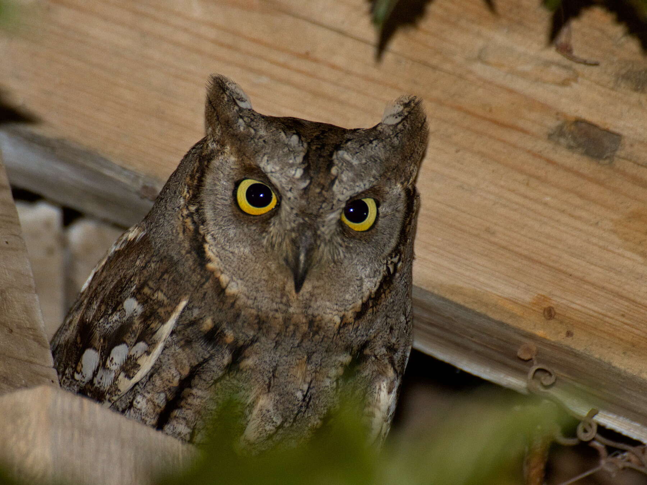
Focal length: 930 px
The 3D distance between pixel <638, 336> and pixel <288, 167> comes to 11.7 cm.
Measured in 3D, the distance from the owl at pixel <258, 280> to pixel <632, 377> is 11.3 cm.
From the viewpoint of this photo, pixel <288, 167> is 25.4 cm away.
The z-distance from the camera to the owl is 27.5 cm.
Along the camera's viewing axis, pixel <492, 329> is 28.9 cm out.
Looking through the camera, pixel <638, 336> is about 27.9 cm away.
